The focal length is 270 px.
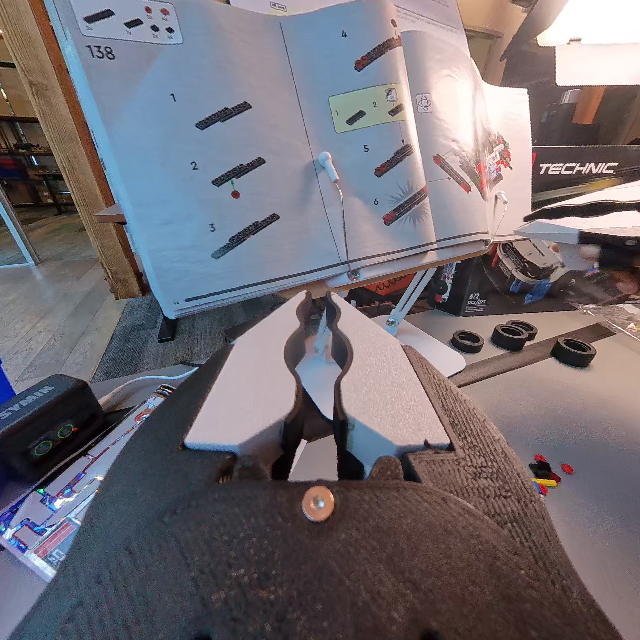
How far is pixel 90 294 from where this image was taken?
218.6 cm

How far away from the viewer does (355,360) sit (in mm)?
89

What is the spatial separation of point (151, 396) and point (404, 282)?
46.5 centimetres

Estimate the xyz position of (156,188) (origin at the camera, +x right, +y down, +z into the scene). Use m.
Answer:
(-0.107, -0.086, 0.176)

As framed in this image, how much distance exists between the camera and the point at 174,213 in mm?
180

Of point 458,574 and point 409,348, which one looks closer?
point 458,574

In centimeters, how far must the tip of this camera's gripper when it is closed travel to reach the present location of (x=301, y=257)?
6.5

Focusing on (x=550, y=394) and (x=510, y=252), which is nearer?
(x=550, y=394)

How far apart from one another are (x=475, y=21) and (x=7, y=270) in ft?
21.514

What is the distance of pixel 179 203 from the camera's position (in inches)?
7.10

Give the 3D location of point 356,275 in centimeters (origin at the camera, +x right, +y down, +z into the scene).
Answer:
(3.0, -3.7, 22.3)

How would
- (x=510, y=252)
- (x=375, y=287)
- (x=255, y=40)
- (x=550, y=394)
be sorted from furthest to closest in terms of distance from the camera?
(x=375, y=287), (x=510, y=252), (x=550, y=394), (x=255, y=40)

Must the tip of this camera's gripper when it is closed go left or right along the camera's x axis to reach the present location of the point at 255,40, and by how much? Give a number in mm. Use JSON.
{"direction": "left", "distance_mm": 46}

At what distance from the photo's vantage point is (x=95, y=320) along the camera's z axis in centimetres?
182.2

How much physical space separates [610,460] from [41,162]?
6759 mm

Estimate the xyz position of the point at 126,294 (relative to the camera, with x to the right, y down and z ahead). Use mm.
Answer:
(-1504, -195, 2084)

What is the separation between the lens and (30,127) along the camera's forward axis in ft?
13.619

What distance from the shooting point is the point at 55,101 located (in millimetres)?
1502

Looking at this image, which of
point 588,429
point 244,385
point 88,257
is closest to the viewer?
point 244,385

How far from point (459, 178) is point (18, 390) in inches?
74.65

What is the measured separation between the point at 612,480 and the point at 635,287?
0.597 feet

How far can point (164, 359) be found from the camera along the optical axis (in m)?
1.461

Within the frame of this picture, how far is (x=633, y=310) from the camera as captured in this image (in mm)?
461

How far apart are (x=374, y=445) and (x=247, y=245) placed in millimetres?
167

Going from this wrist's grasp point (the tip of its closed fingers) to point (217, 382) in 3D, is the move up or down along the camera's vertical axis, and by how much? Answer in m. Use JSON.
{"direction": "down", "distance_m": 0.033}

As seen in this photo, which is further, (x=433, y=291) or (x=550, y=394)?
(x=433, y=291)

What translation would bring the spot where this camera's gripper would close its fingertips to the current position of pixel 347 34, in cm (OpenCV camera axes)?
(2.1, -20.2, 5.1)
